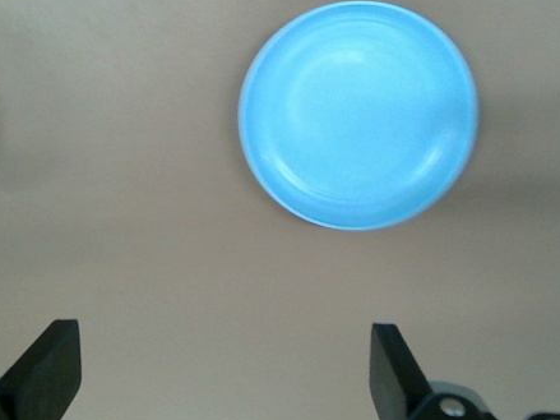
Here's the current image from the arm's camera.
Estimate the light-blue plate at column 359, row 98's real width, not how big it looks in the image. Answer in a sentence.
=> Width-wise, the light-blue plate at column 359, row 98 comes in at 7.9in.
